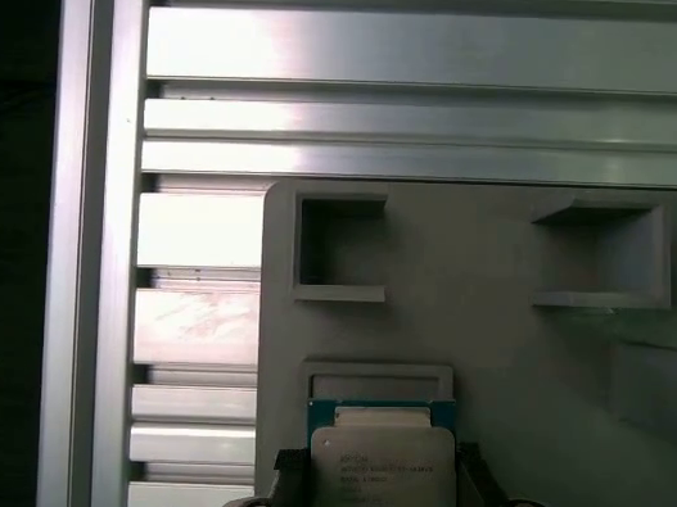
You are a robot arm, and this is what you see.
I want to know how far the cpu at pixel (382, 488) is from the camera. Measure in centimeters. Roughly 14.4 cm
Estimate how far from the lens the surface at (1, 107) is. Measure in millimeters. Roughly 1083 mm
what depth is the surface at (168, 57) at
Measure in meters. Roughly 0.219 m
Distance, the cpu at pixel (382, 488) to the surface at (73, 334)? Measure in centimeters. Roughly 14.3 cm
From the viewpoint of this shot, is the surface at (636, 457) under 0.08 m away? No
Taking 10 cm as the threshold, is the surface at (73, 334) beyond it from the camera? Yes
